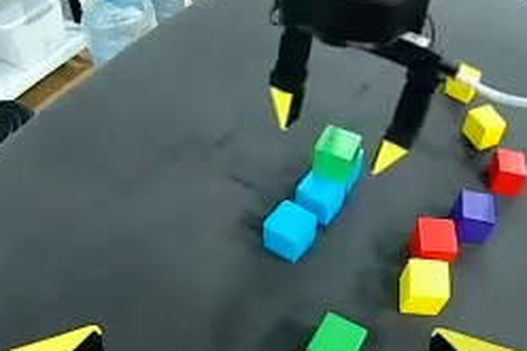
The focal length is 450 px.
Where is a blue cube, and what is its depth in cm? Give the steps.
Position in the image: (290, 230)
Edges: (277, 254), (301, 209)
Apparent size = √((301 − 277)² + (254 − 209)²) = 51 px
True size ≈ 3.9 cm
Distance from the camera = focal length × true size / apparent size = 450 × 3.9 / 51 = 34.4 cm
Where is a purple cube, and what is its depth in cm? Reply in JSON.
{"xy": [472, 213], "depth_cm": 33.2}
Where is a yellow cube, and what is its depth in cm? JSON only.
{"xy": [426, 279], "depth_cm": 29.7}
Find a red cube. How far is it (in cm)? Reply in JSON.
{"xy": [436, 235], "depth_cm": 32.2}
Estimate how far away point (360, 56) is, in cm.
53.1
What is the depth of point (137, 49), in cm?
55.2
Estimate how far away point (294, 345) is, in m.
0.298
